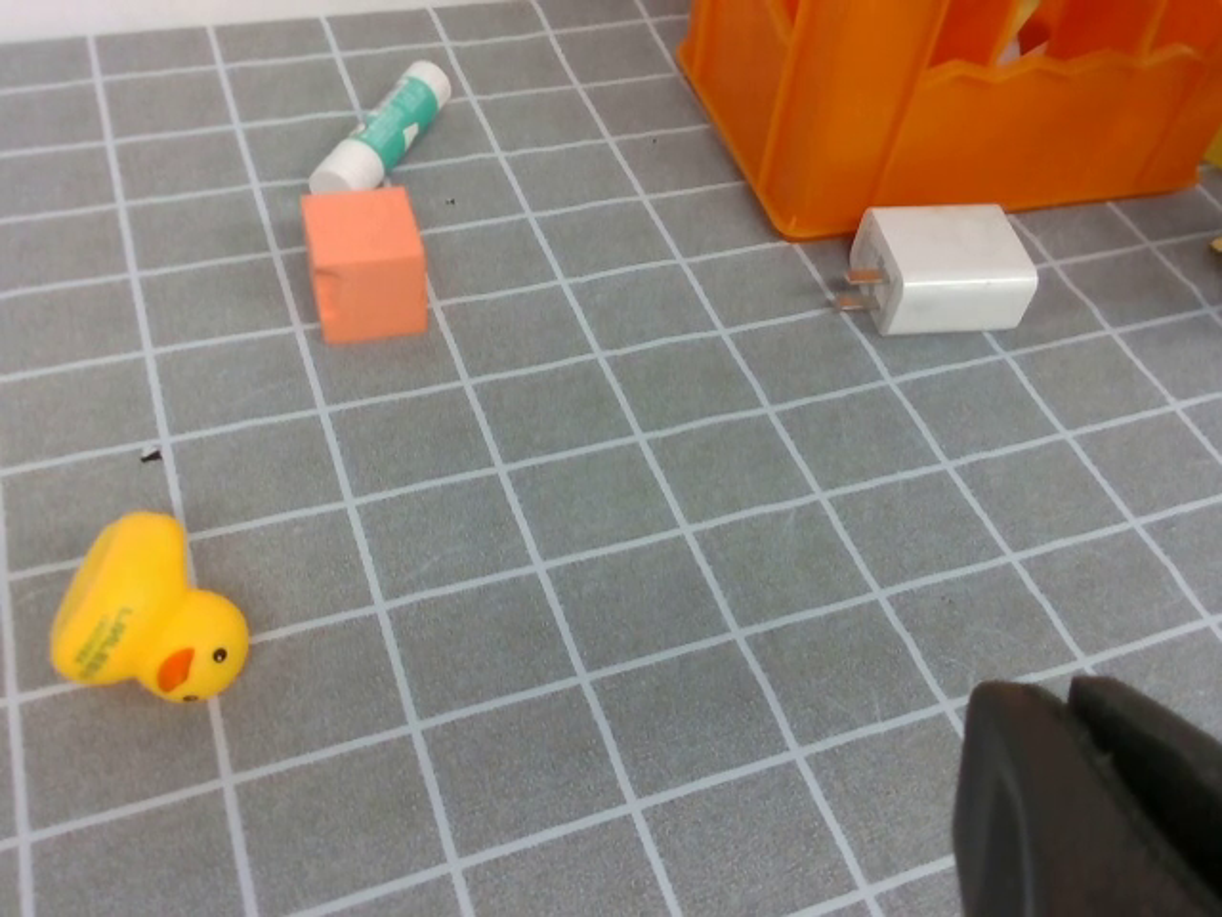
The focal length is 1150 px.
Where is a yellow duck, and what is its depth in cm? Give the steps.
Position in the image: (134, 619)
Endpoints: (141, 682), (174, 519)
Size in the image = sqrt((174 - 141)**2 + (682 - 519)**2) = 166 px
Actual size ~ 4.2 cm
Depth = focal length * actual size / size in the image = 1150 * 4.2 / 166 = 29.1 cm
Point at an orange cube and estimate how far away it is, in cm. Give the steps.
Position in the image: (363, 237)
Endpoints: (357, 192), (377, 336)
Size in the image = sqrt((377 - 357)**2 + (336 - 192)**2) = 145 px
Actual size ~ 4.9 cm
Depth = focal length * actual size / size in the image = 1150 * 4.9 / 145 = 38.9 cm
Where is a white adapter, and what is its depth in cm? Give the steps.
Position in the image: (930, 268)
Endpoints: (851, 273), (1032, 264)
Size in the image = sqrt((1032 - 851)**2 + (273 - 264)**2) = 181 px
Actual size ~ 6.7 cm
Depth = focal length * actual size / size in the image = 1150 * 6.7 / 181 = 42.6 cm
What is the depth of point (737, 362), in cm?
41.7
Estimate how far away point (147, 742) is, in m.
0.306
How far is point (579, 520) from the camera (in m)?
0.365
